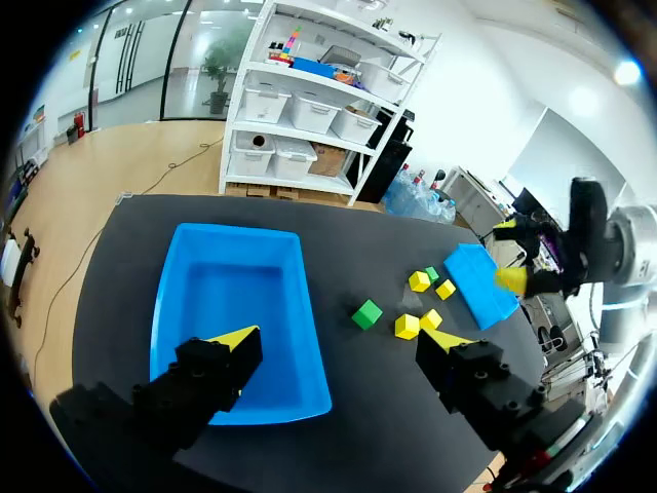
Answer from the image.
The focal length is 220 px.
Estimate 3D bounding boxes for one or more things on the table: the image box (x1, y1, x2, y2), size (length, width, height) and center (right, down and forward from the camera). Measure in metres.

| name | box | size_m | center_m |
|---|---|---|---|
| green cube | [352, 300, 383, 330] | [0.031, 0.027, 0.029] | [0.055, 0.106, 0.313] |

